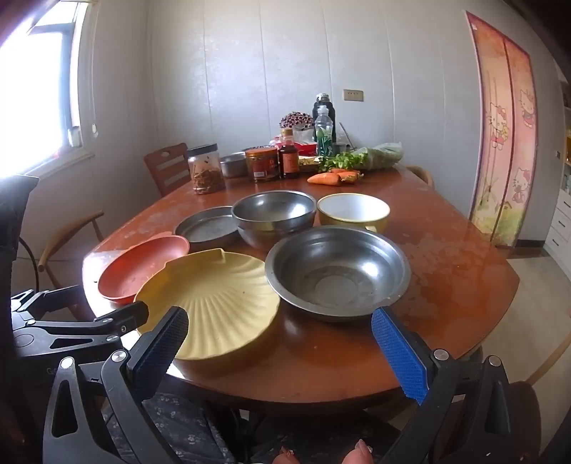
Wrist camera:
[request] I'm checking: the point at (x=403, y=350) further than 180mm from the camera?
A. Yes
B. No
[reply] B
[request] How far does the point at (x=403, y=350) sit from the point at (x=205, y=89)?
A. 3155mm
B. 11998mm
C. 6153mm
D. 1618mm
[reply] D
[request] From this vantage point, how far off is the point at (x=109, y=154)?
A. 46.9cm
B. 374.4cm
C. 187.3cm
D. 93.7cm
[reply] D
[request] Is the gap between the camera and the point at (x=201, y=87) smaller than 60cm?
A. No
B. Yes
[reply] A
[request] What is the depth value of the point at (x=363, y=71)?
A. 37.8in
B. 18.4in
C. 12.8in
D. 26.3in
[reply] A
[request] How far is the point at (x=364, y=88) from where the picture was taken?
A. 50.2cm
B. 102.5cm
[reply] B
